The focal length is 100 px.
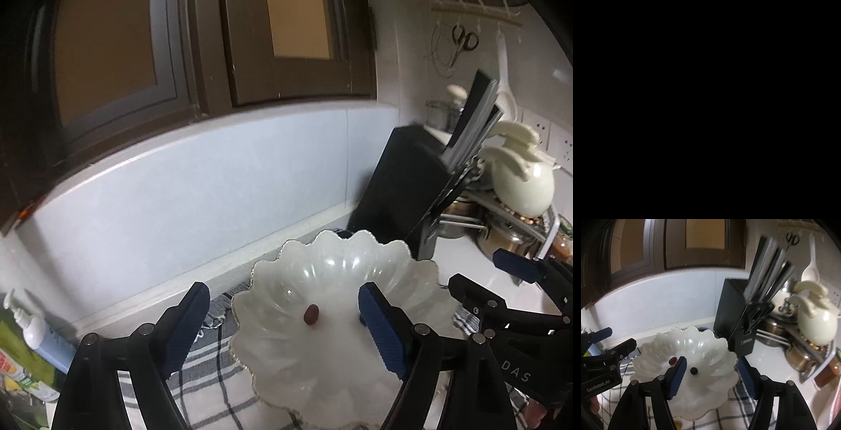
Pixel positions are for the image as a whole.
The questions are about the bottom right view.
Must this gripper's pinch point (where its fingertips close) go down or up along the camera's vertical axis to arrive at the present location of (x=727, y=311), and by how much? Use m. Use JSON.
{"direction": "up", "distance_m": 0.089}

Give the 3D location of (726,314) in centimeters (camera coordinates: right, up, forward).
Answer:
(3.7, 4.4, 27.3)

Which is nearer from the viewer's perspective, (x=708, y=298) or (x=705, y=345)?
(x=705, y=345)

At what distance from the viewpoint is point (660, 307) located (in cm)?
31.1

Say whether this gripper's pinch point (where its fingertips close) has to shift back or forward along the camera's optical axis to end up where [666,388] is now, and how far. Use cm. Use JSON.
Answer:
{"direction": "back", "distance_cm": 6.3}

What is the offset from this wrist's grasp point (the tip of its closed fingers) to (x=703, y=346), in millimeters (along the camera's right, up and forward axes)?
(-30, -15, 189)

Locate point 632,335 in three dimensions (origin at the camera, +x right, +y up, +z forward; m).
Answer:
(-0.330, -0.019, 0.315)

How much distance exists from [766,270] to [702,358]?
11.14 inches

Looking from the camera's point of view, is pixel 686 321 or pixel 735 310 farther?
pixel 686 321

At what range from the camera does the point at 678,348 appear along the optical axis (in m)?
0.322

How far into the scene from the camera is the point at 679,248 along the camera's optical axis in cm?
26.2

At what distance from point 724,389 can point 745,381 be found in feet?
0.431

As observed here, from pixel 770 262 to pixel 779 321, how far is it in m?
0.222

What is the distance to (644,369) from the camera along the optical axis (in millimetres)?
224

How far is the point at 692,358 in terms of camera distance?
30.5cm

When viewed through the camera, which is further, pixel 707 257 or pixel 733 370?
pixel 707 257

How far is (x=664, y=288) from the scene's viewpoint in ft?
0.926

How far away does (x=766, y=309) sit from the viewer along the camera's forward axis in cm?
19.1

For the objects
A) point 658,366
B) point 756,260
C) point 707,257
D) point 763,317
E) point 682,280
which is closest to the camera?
point 756,260

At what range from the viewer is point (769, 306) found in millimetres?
187

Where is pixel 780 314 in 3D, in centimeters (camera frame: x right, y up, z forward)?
(23.0, 5.6, 27.8)

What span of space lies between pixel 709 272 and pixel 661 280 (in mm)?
164

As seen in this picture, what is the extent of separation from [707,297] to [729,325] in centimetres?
15.8

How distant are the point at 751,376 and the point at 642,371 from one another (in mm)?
280

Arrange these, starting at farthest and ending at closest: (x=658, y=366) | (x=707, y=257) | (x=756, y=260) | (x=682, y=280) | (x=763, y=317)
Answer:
(x=707, y=257), (x=682, y=280), (x=658, y=366), (x=763, y=317), (x=756, y=260)

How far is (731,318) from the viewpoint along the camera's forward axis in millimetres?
252

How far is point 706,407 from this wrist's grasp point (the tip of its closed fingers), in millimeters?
121
